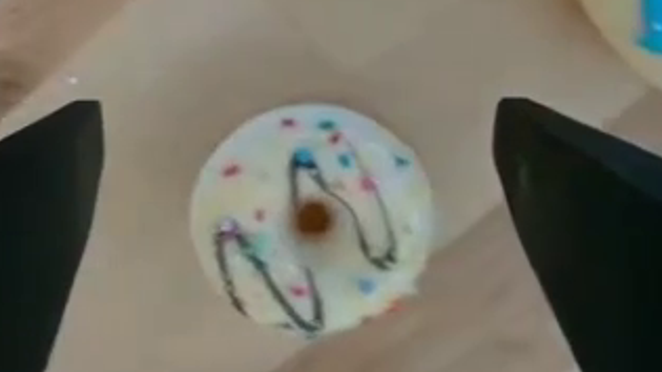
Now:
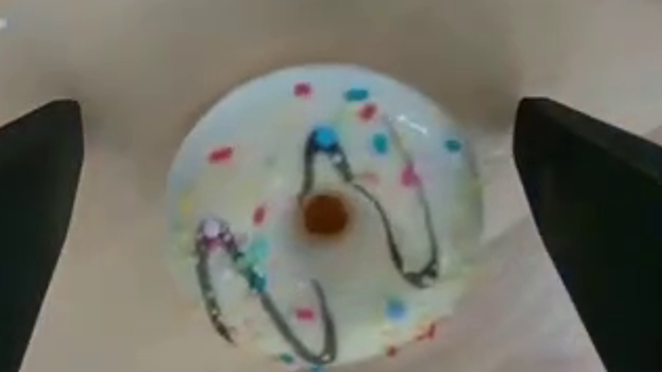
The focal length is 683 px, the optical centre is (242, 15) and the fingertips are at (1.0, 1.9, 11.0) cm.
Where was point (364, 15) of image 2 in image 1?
[334, 69]
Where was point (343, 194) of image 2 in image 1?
[325, 201]
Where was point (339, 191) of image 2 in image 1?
[321, 199]
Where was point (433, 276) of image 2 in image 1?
[393, 260]
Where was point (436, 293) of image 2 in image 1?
[396, 274]
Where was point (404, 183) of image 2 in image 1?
[364, 189]
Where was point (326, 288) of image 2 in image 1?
[314, 272]
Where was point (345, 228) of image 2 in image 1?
[328, 227]
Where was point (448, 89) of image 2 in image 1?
[399, 121]
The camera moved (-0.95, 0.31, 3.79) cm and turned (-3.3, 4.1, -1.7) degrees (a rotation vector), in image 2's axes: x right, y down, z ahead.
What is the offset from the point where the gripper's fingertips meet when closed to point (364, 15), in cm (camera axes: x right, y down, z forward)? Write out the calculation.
In image 1: (334, 69)
Lens distortion: small
With the camera's turn undone = (334, 69) rotated by (3.3, -4.1, 1.7) degrees = (283, 31)
Disparity in x = 283 − 364 = -81 px
Pixels from centre = 283 − 242 = 41 px
Depth = (focal length × move right − pixels from centre × move ahead) / disparity = (683 × (-0.95) − 41 × 3.79) / (-81) = (-648.85 − 155.39) / (-81) = -804.24 / (-81) = 9.9 cm
Right of the camera = (x − centre x) × depth / focal length = (364 − 242) × 9.9 / 683 = 1.8 cm
Down from the camera = (y − centre y) × depth / focal length = (15 − 15) × 9.9 / 683 = 0.0 cm
Offset = (right, down, depth) − fingertips = (1.8, 0.0, 9.9) − (1.0, 1.9, 11.0) = (0.8, -1.9, -1.1) cm
If I closed now, would that point be between the fingertips? no
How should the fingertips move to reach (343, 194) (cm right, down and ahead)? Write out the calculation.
In image 1: (325, 201)
Lens distortion: small
With the camera's turn undone = (325, 201) rotated by (3.3, -4.1, 1.7) degrees = (270, 160)
Disparity in x = 270 − 343 = -73 px
Pixels from centre = 270 − 242 = 28 px
Depth = (focal length × move right − pixels from centre × move ahead) / disparity = (683 × (-0.95) − 28 × 3.79) / (-73) = (-648.85 − 106.12) / (-73) = -754.97 / (-73) = 10.3 cm
Right of the camera = (x − centre x) × depth / focal length = (343 − 242) × 10.3 / 683 = 1.5 cm
Down from the camera = (y − centre y) × depth / focal length = (194 − 15) × 10.3 / 683 = 2.7 cm
Offset = (right, down, depth) − fingertips = (1.5, 2.7, 10.3) − (1.0, 1.9, 11.0) = (0.5, 0.8, -0.7) cm
If I closed now, would that point be between the fingertips? yes
